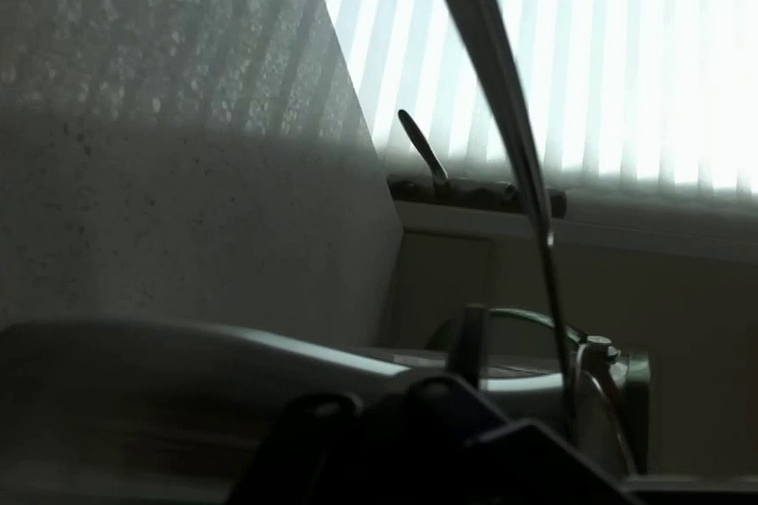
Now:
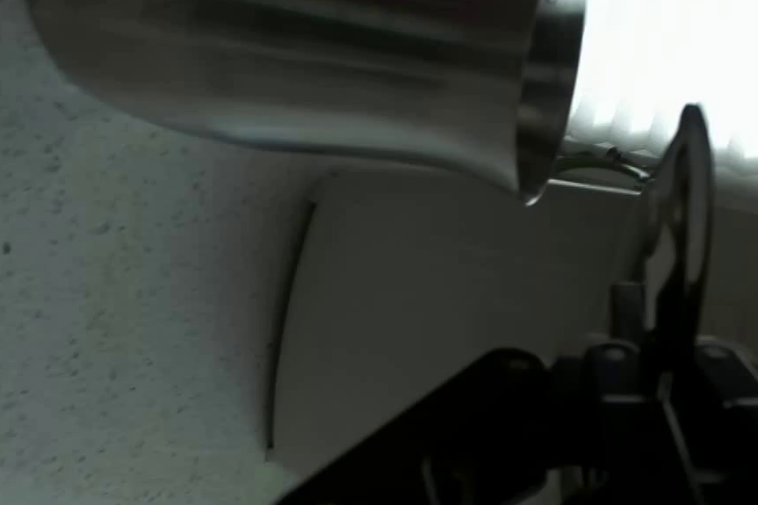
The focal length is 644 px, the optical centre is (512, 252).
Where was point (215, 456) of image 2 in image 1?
out of view
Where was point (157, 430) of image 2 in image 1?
out of view
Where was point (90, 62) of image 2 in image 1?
out of view
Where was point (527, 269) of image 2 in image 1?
hidden
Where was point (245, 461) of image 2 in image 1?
out of view
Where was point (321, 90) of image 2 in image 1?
out of view
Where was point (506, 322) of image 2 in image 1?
out of view
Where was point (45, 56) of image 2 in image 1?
out of view
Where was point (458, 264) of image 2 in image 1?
hidden
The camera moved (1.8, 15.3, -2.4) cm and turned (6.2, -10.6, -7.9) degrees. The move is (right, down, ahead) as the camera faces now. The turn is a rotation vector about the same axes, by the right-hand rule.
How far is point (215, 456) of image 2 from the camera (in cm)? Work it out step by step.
In image 1: out of view, so can't triangulate
Depth ≈ 34.7 cm
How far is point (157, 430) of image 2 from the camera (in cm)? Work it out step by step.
In image 1: out of view, so can't triangulate
Depth ≈ 29.8 cm
